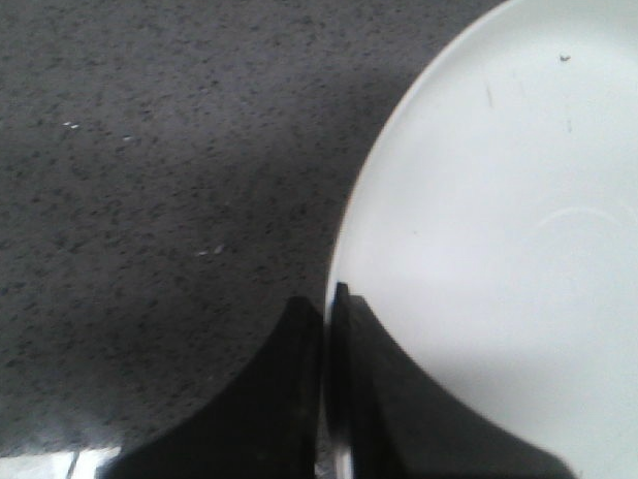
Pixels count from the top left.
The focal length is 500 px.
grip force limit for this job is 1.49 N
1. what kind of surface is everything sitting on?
dark speckled countertop
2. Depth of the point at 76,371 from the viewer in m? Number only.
0.210
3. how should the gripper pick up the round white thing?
gently, by the rim
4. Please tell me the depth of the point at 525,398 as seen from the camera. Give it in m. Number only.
0.157
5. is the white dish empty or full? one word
empty
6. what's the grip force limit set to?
1.49 N
